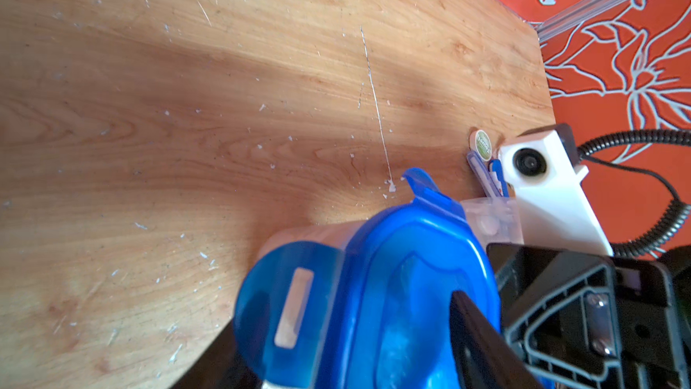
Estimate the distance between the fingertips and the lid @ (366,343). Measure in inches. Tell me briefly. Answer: I estimate 0.8 inches.
